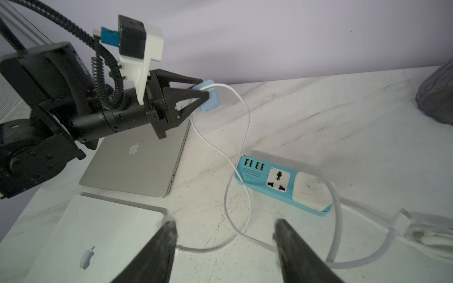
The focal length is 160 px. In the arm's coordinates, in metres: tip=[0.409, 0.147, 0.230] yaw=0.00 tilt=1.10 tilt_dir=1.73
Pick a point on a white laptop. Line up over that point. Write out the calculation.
White laptop: at (98, 233)
Going straight down, the gripper lands at: (262, 248)
Error right in the picture ≈ -0.361 m
Error up in the picture ≈ 0.030 m
Picture right, in the arm's axes = (cos(yaw), sin(yaw)) = (cos(0.00), sin(0.00)) = (1.000, 0.000)
Picture up, in the arm's axes = (-sin(yaw), cos(yaw)) = (0.000, 1.000)
Move = error right * picture right + error up * picture up = -0.361 * (1.000, 0.000) + 0.030 * (0.000, 1.000) = (-0.361, 0.030) m
Goal = tip + move = (0.409, 0.147) + (-0.361, 0.030) = (0.048, 0.177) m
Length of the move = sqrt((-0.361)^2 + 0.030^2) = 0.362 m
Lined up before the move (within 0.02 m)? 0.362 >= 0.02, so no
